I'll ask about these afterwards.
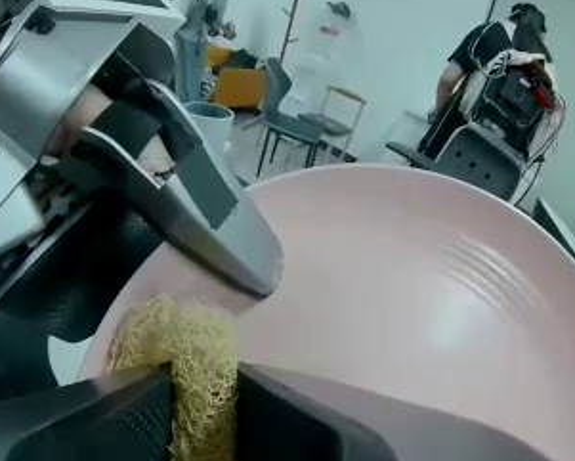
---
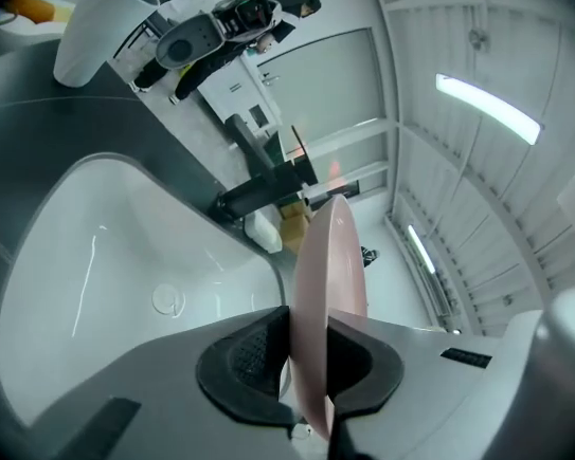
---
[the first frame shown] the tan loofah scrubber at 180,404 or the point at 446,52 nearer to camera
the tan loofah scrubber at 180,404
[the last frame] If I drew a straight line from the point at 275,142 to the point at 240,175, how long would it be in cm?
66.2 cm
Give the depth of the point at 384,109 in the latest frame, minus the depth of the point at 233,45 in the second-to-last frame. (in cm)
-73.8 cm
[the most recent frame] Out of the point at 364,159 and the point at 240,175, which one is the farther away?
the point at 364,159
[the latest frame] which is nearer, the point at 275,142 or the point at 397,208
the point at 275,142
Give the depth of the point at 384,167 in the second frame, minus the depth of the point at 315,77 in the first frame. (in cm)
56.8 cm
